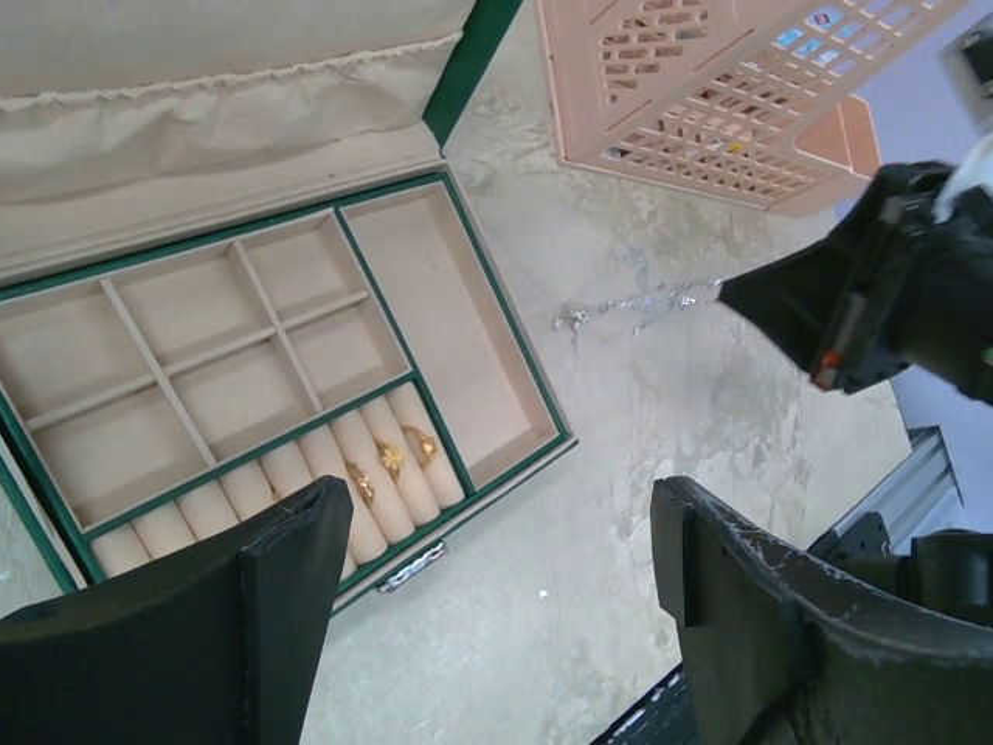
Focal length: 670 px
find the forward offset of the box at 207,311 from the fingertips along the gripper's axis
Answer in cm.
12.5 cm
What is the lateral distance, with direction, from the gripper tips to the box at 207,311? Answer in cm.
Left by 13.2 cm
